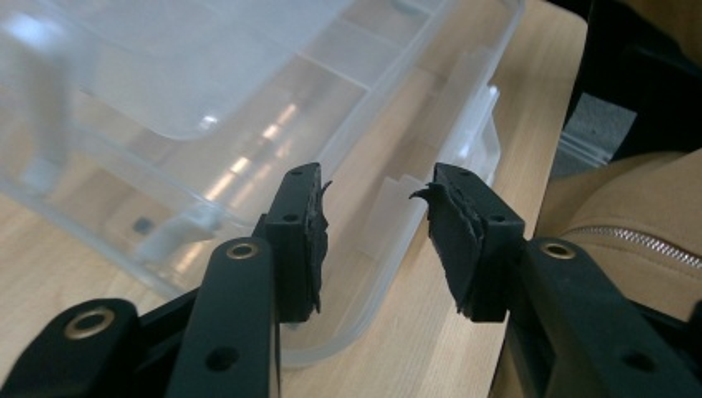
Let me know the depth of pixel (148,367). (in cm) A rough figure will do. 6 cm.
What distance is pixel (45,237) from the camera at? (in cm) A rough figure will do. 23 cm.
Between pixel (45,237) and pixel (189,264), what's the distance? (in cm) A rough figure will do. 9 cm.
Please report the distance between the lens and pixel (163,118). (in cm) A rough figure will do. 29 cm.
